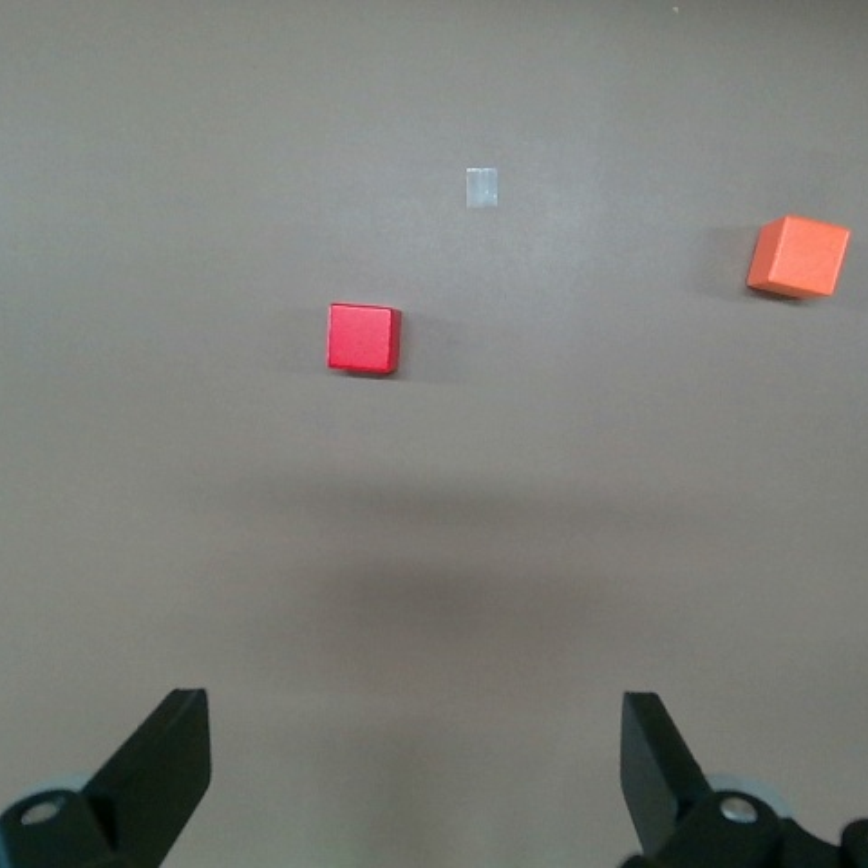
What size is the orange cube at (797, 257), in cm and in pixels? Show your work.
Actual size ≈ 6.1 cm
Edge pixels: (757, 247), (839, 268)
Size in pixels = √((839 − 757)² + (268 − 247)²) = 85 px
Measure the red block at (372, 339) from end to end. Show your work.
Actual size ≈ 5.4 cm
Edge pixels: (327, 337), (398, 341)
Size in pixels = √((398 − 327)² + (341 − 337)²) = 71 px
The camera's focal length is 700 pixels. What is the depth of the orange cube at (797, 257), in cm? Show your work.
Depth = focal length × actual size / size in pixels = 700 × 6.1 / 85 = 50.2 cm
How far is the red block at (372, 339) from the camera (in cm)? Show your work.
Depth = focal length × actual size / size in pixels = 700 × 5.4 / 71 = 53.2 cm
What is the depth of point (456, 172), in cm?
55.3
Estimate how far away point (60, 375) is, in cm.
59.4
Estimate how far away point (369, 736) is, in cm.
64.3
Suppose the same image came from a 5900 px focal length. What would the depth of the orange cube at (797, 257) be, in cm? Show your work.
Depth = focal length × actual size / size in pixels = 5900 × 6.1 / 85 = 423.4 cm
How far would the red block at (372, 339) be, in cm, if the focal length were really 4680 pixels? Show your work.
Depth = focal length × actual size / size in pixels = 4680 × 5.4 / 71 = 355.9 cm
